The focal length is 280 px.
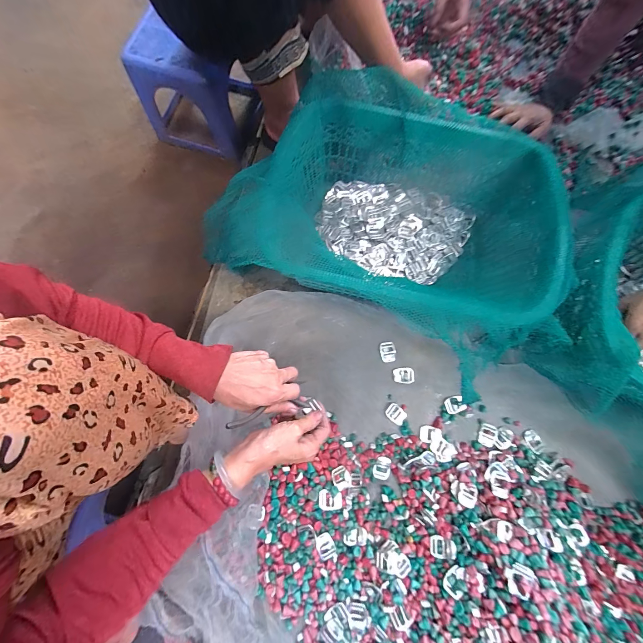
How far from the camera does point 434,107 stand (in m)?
0.469

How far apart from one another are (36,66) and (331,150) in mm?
1081

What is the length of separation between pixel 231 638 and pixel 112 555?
0.968 feet

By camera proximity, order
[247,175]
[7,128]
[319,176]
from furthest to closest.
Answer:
[7,128], [319,176], [247,175]

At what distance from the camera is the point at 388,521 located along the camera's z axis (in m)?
0.497

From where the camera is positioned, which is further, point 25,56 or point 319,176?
point 25,56

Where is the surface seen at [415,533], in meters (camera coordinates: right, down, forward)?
(0.161, 0.363, 0.483)

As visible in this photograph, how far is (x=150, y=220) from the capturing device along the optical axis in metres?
0.754

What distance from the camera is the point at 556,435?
0.529 metres

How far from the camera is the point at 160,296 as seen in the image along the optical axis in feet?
2.448

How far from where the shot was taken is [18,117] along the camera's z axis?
822mm

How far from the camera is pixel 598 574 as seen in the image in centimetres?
46.0

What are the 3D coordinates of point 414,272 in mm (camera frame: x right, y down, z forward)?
(172, -91, 524)

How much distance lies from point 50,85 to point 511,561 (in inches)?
63.99

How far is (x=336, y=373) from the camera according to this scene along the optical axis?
53.4 cm

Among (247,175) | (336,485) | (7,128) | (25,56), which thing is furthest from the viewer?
(25,56)

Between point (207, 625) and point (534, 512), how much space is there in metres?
0.534

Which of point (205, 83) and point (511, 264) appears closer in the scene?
point (511, 264)

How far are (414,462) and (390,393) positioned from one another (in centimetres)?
12.5

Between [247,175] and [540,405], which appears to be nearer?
[247,175]

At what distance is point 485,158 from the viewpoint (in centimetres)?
51.0

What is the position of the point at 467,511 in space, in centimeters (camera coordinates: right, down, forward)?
(24.9, 32.4, 48.1)

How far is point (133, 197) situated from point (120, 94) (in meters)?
0.371
